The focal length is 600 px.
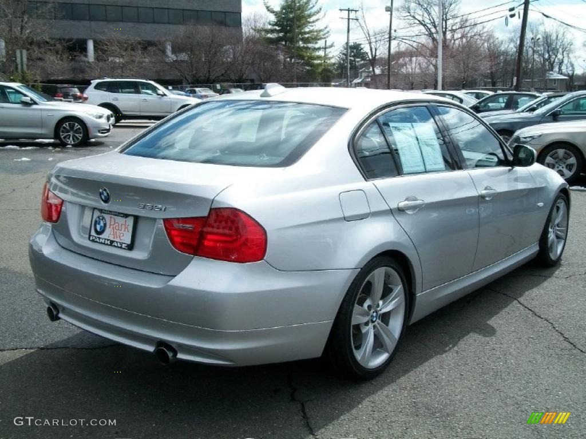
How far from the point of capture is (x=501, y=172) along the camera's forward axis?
4.57 meters

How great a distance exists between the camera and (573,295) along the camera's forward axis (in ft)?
16.1

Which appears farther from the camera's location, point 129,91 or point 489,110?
point 129,91

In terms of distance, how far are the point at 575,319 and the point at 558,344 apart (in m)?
0.56

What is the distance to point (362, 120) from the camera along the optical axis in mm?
3580

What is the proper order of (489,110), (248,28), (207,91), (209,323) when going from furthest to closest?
(248,28), (207,91), (489,110), (209,323)

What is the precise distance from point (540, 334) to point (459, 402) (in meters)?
1.24

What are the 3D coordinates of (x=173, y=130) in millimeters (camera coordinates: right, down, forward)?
(-777, -580, 3930)

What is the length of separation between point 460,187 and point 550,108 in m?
9.77

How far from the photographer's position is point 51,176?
11.6 feet

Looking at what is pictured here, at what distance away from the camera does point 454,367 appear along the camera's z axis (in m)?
3.62

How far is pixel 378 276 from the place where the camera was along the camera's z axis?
3334 millimetres

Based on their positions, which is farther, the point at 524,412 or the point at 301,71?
the point at 301,71

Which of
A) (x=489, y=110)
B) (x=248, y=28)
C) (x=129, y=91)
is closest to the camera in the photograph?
(x=489, y=110)

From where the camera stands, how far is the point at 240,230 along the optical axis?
9.04 feet

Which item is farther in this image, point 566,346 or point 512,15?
point 512,15

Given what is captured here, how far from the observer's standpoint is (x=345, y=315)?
122 inches

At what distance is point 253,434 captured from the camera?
9.43 feet

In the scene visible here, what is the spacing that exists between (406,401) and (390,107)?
1815 mm

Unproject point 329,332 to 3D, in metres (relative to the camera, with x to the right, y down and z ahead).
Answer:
(0.19, 0.58, 3.11)

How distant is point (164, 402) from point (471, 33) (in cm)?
6529

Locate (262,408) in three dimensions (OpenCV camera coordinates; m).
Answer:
(-0.16, 0.98, 3.11)

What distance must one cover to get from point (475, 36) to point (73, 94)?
4680 cm
